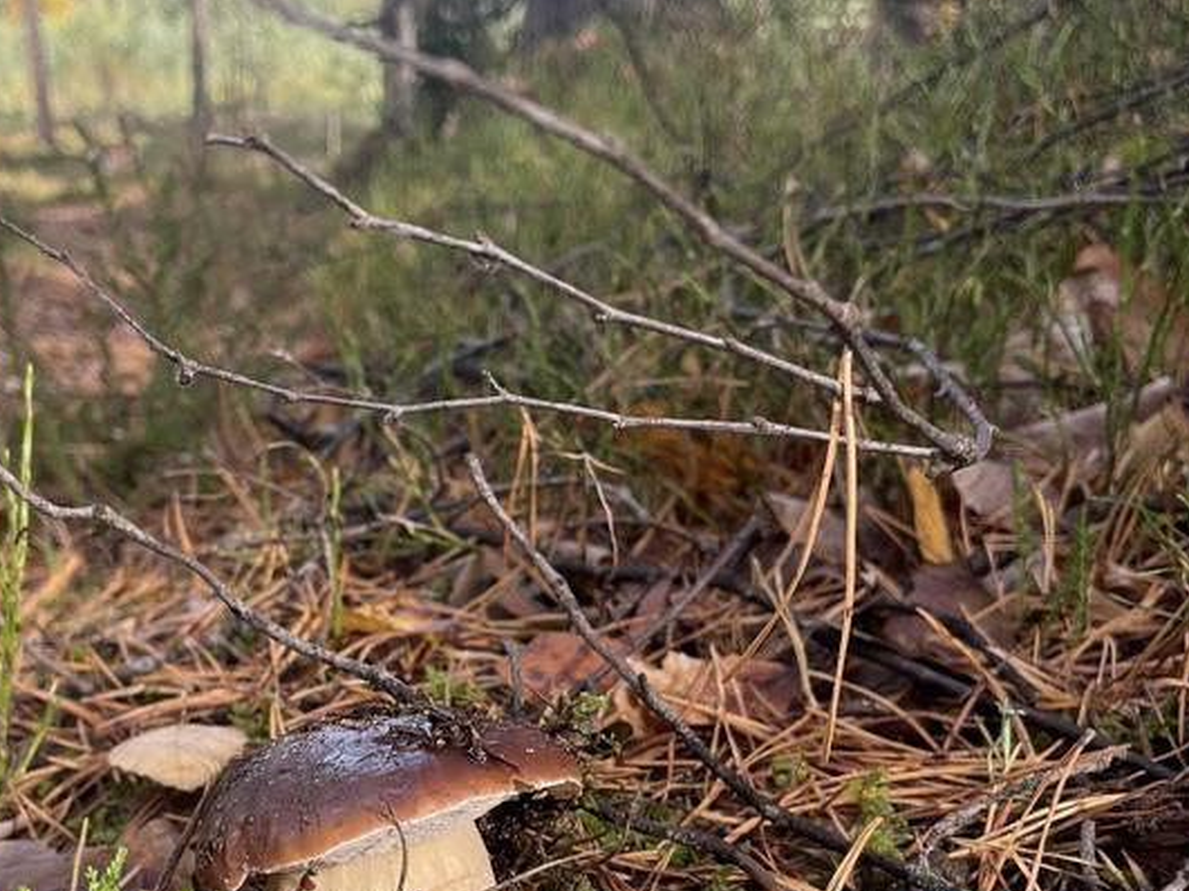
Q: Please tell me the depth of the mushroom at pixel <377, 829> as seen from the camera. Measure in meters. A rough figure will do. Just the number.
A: 0.26
